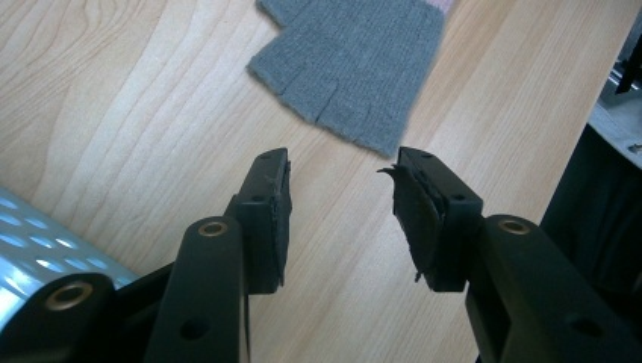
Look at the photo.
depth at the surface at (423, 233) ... 89mm
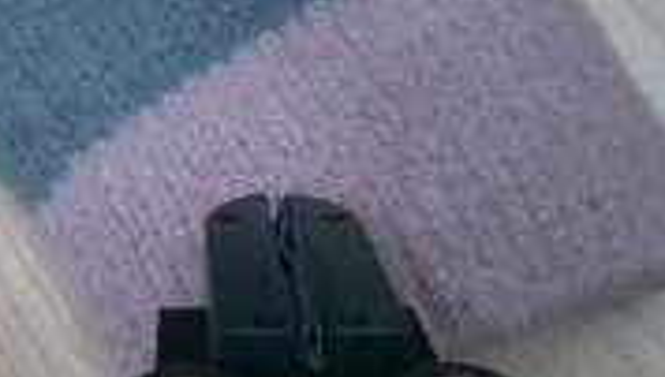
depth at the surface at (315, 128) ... 115mm
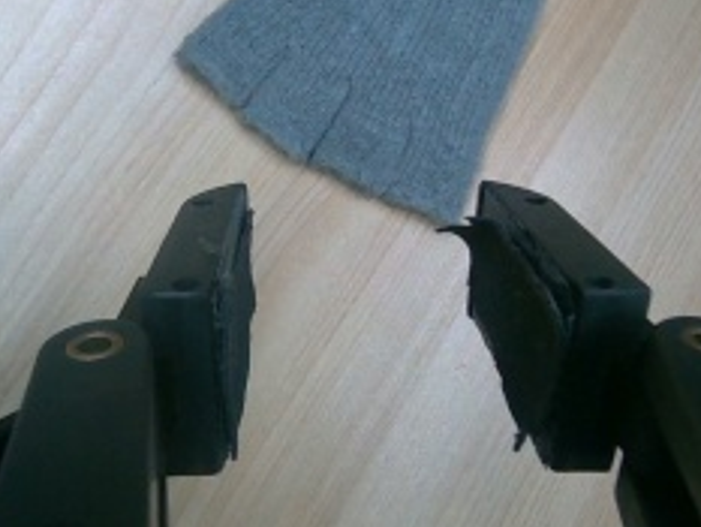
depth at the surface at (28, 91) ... 179mm
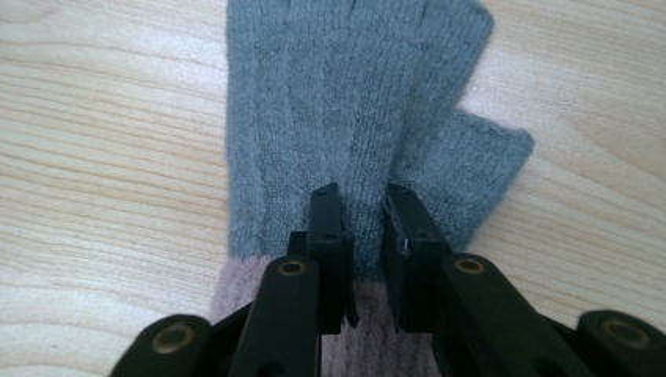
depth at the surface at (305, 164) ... 98mm
